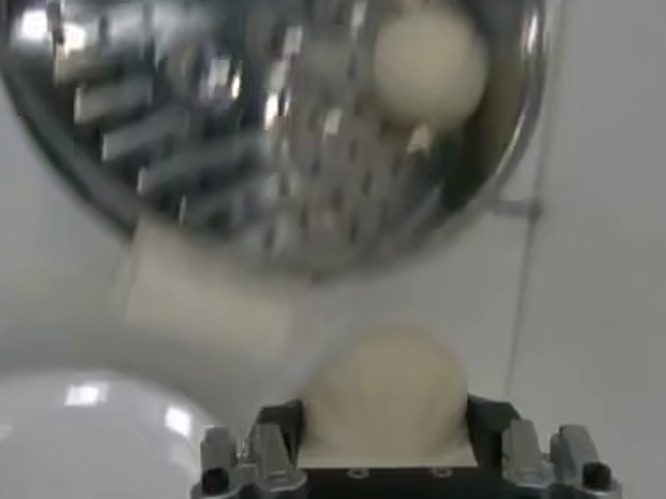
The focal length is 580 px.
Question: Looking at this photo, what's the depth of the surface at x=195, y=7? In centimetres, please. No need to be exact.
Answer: about 34 centimetres

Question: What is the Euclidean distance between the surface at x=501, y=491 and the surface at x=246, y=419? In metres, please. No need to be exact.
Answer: about 0.35 metres

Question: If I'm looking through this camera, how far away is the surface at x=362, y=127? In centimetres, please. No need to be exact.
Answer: about 37 centimetres

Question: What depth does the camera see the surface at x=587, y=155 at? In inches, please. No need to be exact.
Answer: about 25 inches

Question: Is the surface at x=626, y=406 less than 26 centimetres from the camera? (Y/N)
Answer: N

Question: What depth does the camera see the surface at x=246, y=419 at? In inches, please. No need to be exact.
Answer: about 18 inches

